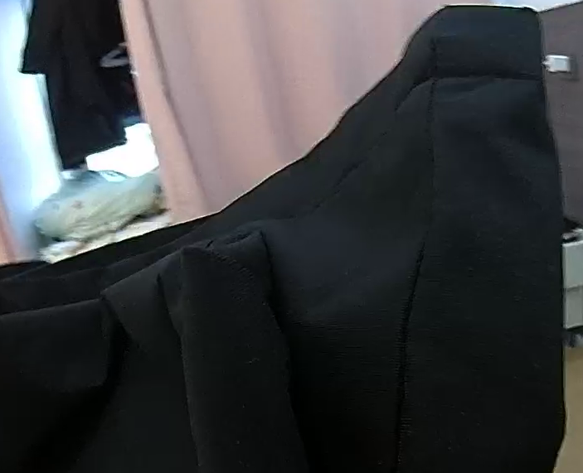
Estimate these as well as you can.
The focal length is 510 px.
What's the depth to pixel (116,90)? 2.12 metres
How much more distant than pixel (577,270) is pixel (242,7)? 0.23 metres
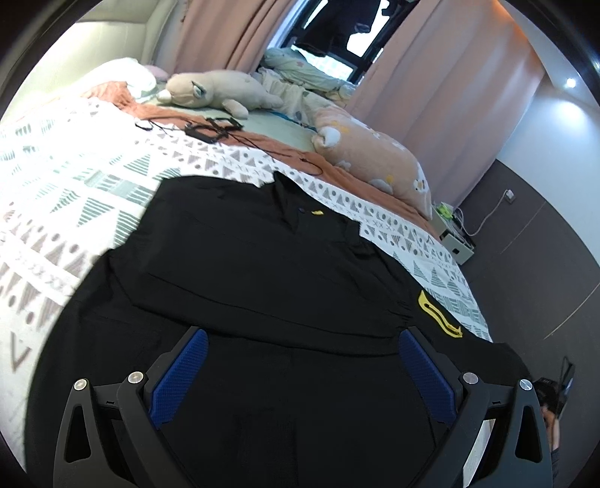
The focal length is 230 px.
What's the depth to pixel (239,113)? 0.81 metres
How much more distant than pixel (203,406) is pixel (371,393)? 0.09 metres
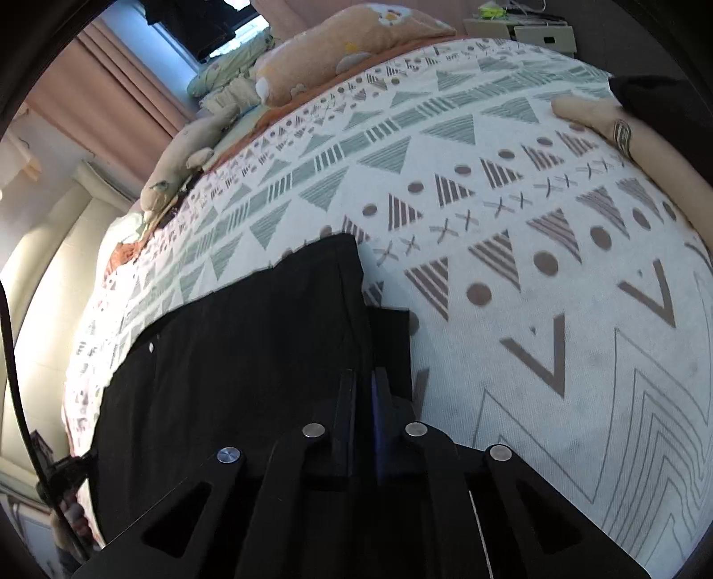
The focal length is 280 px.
What's the depth to pixel (362,77)? 0.42 metres
How much more distant than pixel (567,419) is pixel (467,357)? 0.04 metres
